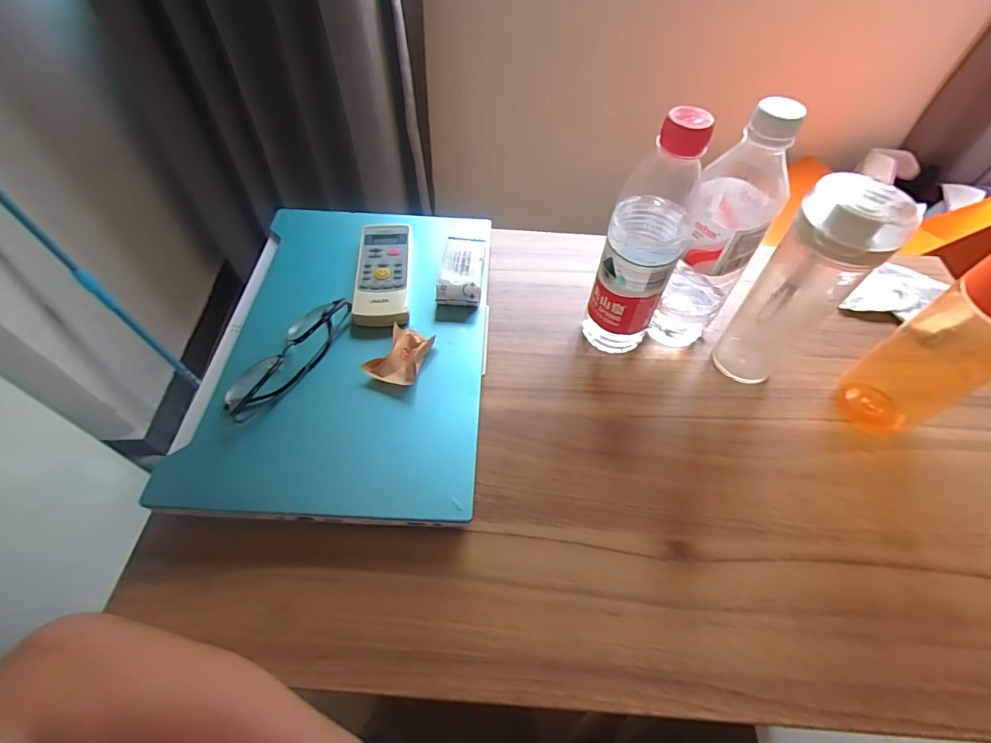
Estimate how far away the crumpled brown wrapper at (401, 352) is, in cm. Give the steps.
Endpoints: (410, 328), (383, 382)
Physical span ≈ 5.5 cm
Apparent span = √((410 − 383)² + (382 − 328)²) = 60 px
Focal length ≈ 460 px
Distance = focal length × physical span / apparent span = 460 × 5.5 / 60 = 42.2 cm
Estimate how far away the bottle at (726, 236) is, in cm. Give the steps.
Endpoints: (797, 100), (651, 338)
Physical span ≈ 24.0 cm
Apparent span = √((797 − 651)² + (338 − 100)²) = 279 px
Distance = focal length × physical span / apparent span = 460 × 24.0 / 279 = 39.6 cm
